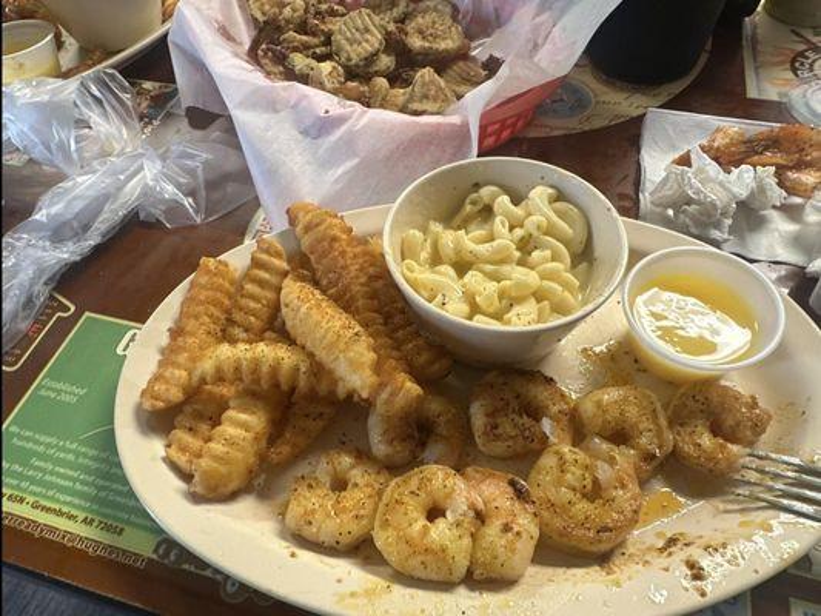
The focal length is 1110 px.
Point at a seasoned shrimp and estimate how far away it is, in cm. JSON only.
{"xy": [584, 496], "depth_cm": 42.0}
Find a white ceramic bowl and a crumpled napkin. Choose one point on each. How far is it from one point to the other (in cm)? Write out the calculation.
White ceramic bowl: at (516, 185), depth ≈ 50.2 cm
Crumpled napkin: at (712, 196), depth ≈ 53.9 cm
Difference in the image plane ≈ 9.9 cm
Depth difference = 53.9 - 50.2 = 3.7 cm
Straight-line distance = √(difference in the image plane² + depth difference²) = √(9.9² + 3.7²) = 10.6 cm
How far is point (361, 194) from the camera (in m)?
0.559
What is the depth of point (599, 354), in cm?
48.5
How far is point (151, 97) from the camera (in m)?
0.650
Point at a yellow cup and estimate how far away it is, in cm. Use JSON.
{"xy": [727, 279], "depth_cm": 48.7}
